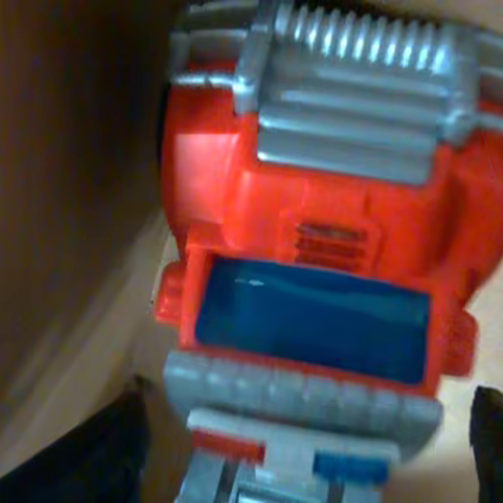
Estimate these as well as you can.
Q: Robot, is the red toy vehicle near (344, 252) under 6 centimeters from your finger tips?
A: Yep
